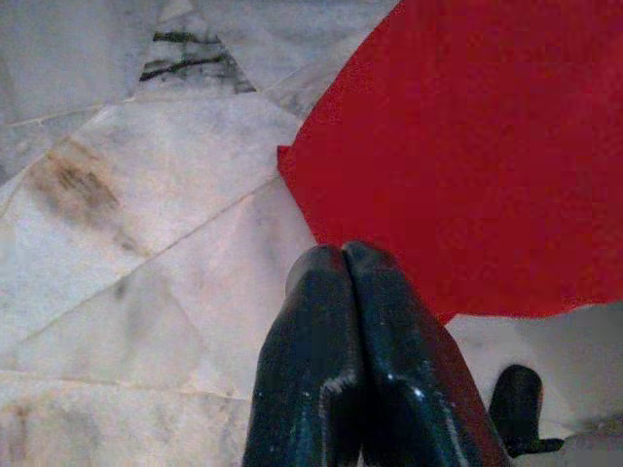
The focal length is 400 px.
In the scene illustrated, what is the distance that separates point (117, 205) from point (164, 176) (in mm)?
94

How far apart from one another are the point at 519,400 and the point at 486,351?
0.270 ft

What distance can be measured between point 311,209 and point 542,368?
1.471ft

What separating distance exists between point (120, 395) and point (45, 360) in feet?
0.443

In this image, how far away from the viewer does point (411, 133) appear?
1.285 feet

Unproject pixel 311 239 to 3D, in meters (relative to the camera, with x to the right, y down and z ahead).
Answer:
(-0.005, 0.011, 0.653)

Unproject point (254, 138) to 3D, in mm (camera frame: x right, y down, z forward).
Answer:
(-105, -164, 681)

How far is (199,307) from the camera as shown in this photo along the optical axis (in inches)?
25.03

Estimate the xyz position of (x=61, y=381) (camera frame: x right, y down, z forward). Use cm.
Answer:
(-40.1, 23.5, 61.6)

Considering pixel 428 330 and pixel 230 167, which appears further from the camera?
pixel 230 167

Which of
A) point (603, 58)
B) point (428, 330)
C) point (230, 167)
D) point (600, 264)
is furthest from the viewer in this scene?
point (230, 167)

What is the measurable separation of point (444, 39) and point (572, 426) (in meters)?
0.618

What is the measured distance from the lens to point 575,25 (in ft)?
0.882

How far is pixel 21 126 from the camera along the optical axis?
683mm

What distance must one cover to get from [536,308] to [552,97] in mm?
200

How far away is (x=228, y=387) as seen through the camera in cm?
61.5

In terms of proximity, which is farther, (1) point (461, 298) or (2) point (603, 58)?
(1) point (461, 298)

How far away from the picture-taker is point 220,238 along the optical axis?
65.5cm

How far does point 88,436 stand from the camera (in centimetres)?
60.4

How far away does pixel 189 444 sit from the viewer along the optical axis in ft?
1.972

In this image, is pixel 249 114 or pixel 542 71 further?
pixel 249 114

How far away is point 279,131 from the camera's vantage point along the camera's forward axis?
68.2 cm

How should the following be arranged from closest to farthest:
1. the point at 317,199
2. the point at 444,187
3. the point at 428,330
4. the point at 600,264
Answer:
1. the point at 428,330
2. the point at 600,264
3. the point at 444,187
4. the point at 317,199
